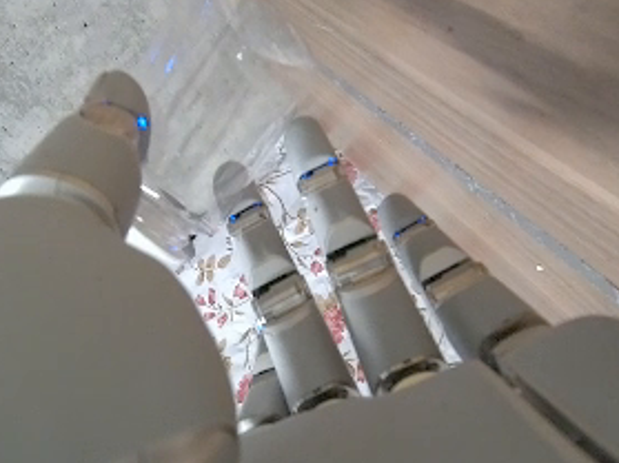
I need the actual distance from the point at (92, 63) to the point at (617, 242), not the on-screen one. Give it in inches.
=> 26.6 inches
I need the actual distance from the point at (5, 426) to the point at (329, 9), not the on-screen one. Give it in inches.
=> 11.6 inches
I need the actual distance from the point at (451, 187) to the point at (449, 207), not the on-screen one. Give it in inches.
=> 2.0 inches
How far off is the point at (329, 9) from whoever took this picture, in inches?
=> 11.9 inches
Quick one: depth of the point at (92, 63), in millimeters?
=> 684 millimeters
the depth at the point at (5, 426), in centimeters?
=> 4.4 centimeters
